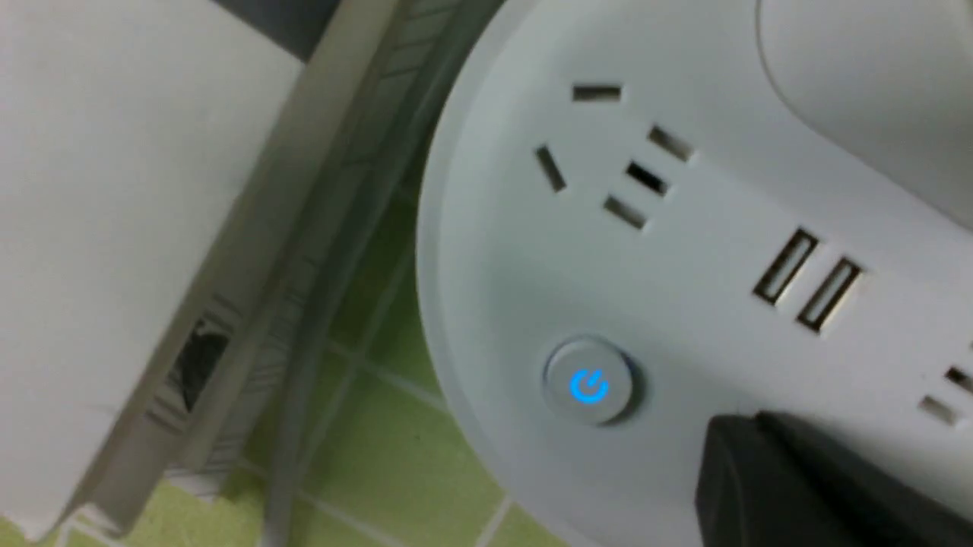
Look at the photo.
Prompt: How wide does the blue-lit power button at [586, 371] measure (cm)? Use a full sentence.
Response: For the blue-lit power button at [586, 371], the width is 1.5 centimeters.

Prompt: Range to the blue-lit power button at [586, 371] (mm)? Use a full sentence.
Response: The camera sees the blue-lit power button at [586, 371] at a depth of 118 millimeters.

